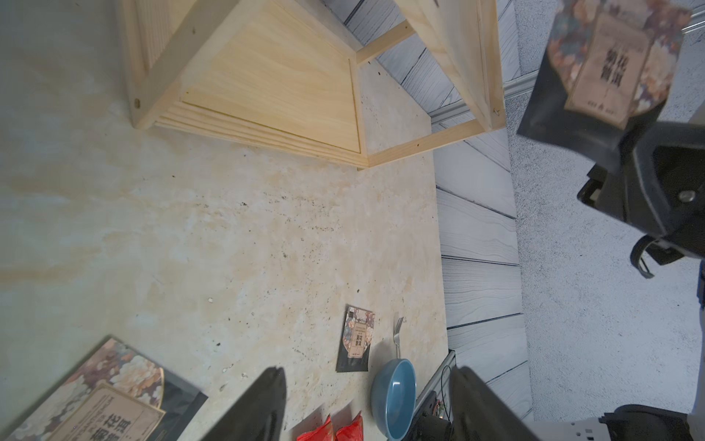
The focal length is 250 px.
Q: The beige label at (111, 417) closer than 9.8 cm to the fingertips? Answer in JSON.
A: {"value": false}
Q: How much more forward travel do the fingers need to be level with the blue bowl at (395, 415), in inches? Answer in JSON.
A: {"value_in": 7.5}
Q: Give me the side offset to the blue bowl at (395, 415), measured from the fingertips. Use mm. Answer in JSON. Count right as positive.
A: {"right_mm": 60}
